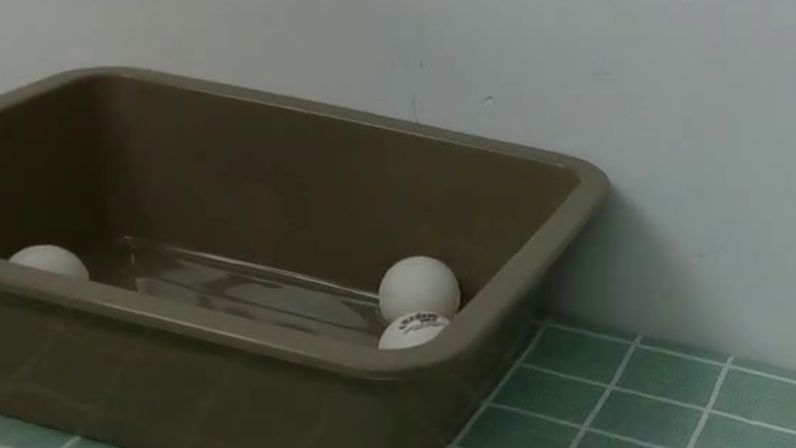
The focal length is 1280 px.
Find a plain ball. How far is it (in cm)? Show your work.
Position in the image: (415, 281)
Endpoints: (379, 292), (458, 283)
Size in pixels = √((458 - 379)² + (292 - 283)²) = 80 px
Physical size ≈ 3.8 cm
Distance = focal length · physical size / size in pixels = 1280 · 3.8 / 80 = 60.8 cm
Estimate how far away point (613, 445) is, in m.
0.570
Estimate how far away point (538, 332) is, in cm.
65.7
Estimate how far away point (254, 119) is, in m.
0.673
